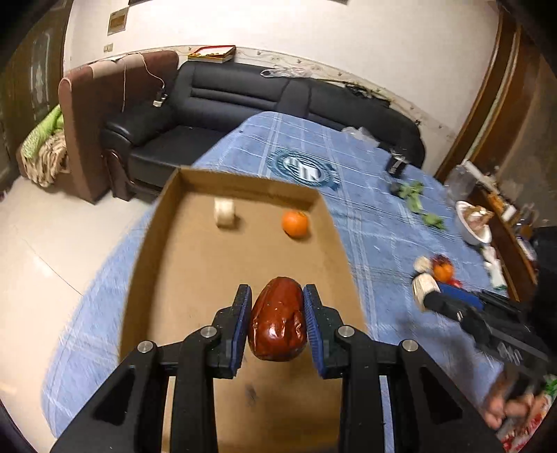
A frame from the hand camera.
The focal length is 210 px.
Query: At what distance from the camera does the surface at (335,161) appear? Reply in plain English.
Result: 48.1 centimeters, roughly.
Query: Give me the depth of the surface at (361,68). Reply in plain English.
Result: Close to 107.4 centimeters.
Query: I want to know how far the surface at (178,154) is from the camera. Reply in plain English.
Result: 99.0 centimeters or so.
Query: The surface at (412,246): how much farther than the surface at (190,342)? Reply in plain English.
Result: My estimate is 26.9 centimeters.
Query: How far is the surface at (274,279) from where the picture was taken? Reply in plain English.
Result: Roughly 12.1 centimeters.
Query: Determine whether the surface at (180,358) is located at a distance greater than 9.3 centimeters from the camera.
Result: nope
